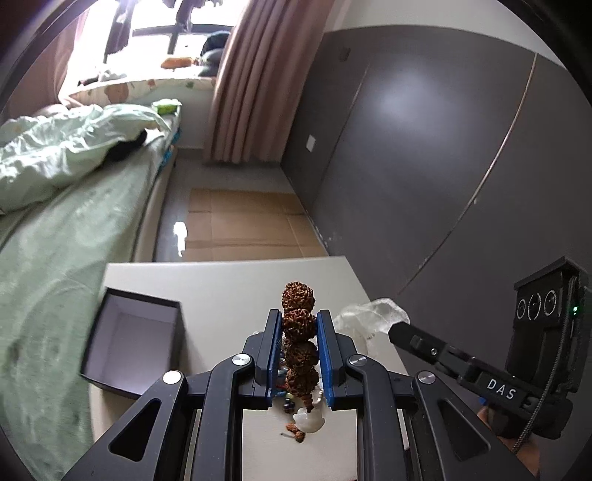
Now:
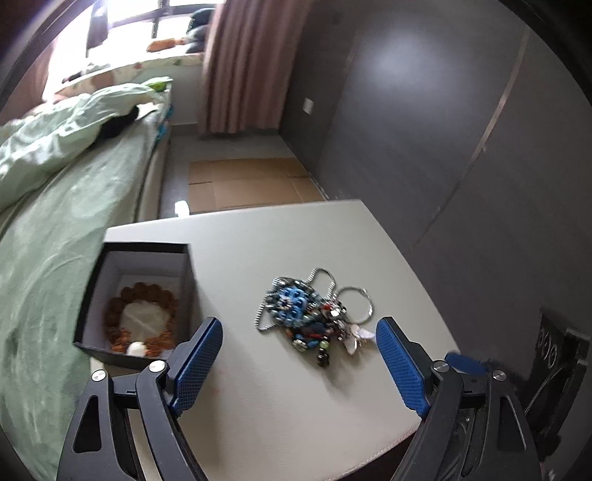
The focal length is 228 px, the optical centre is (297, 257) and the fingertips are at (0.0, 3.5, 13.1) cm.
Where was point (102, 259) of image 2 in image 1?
[104, 302]
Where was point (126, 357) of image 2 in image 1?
[123, 391]
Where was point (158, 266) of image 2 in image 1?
[153, 313]
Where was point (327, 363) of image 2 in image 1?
[293, 410]
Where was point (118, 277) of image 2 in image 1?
[117, 315]
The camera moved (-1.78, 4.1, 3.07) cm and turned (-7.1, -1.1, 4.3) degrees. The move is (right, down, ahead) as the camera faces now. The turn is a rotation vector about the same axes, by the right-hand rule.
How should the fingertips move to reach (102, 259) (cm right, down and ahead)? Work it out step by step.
Match in image 1: (104, 302)
Lens distortion: too large to triangulate
Depth ≈ 16.5 cm
Right of the camera ≈ -19.4 cm
Down from the camera ≈ 0.2 cm
From the fingertips = (right, down, depth) − fingertips = (-19.4, 0.2, 16.5) − (0.0, 3.5, 13.1) = (-19.4, -3.3, 3.4) cm
Between the fingers? no
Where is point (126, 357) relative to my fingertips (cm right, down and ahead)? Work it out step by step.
Match in image 1: (123, 391)
Lens distortion: too large to triangulate
Depth ≈ 12.3 cm
Right of the camera ≈ -12.9 cm
Down from the camera ≈ 7.5 cm
From the fingertips = (right, down, depth) − fingertips = (-12.9, 7.5, 12.3) − (0.0, 3.5, 13.1) = (-12.9, 4.0, -0.8) cm
Between the fingers? no
